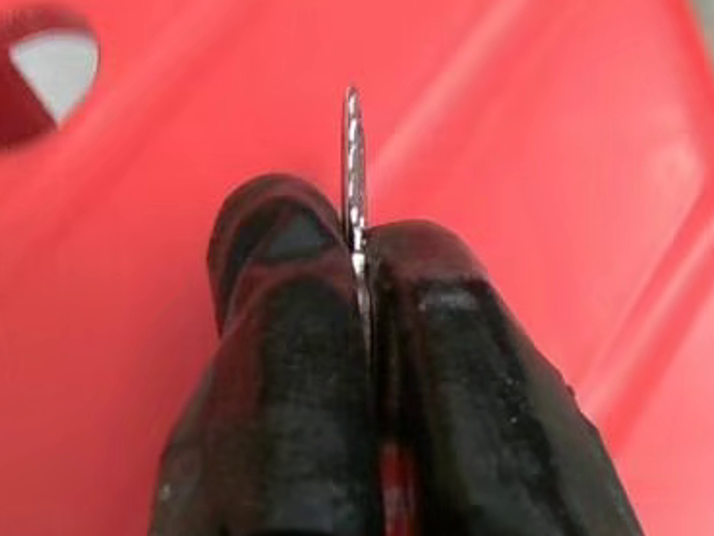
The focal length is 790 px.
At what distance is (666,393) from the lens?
0.132m

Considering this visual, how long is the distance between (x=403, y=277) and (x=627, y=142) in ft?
0.264

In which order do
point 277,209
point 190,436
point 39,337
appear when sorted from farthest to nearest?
1. point 39,337
2. point 277,209
3. point 190,436

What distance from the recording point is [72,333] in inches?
4.70

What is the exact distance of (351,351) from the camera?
0.064 metres

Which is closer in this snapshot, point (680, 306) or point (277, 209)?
point (277, 209)

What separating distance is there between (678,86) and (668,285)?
0.037 meters

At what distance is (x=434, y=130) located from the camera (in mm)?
133

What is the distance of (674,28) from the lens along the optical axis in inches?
5.63

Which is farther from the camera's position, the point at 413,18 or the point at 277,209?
the point at 413,18

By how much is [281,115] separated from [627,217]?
6.1 centimetres

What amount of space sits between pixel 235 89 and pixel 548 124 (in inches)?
2.16

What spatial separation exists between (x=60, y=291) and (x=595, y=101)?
0.096 m

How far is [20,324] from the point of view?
121 millimetres

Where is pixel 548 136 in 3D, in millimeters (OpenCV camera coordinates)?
(33, -23, 136)

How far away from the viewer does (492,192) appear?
0.133 m

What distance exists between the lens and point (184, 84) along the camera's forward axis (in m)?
0.135

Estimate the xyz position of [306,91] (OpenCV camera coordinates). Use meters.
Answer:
(-0.009, -0.030, 0.133)

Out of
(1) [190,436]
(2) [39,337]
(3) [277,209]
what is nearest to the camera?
(1) [190,436]

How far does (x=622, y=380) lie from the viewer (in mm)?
126

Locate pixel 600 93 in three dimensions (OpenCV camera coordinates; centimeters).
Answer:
(4.3, -3.1, 13.9)

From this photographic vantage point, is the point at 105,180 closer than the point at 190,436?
No
